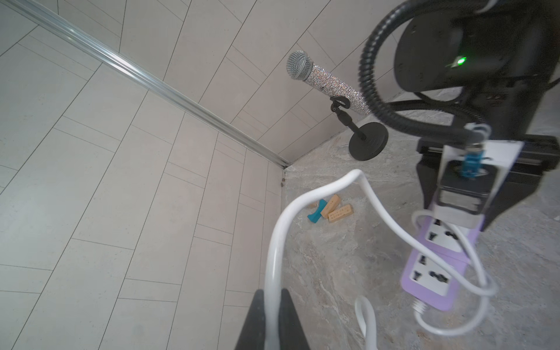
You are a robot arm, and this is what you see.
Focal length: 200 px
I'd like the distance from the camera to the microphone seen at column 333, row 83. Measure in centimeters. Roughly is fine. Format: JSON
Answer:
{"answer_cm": 43}
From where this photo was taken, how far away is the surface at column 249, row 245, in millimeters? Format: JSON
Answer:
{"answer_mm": 666}
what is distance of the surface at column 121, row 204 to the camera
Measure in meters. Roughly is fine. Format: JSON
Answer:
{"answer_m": 0.47}
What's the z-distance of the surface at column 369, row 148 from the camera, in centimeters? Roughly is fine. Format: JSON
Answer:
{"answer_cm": 57}
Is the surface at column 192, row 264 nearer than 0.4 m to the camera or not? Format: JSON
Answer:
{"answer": false}
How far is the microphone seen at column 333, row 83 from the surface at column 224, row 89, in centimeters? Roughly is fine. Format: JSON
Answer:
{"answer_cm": 39}
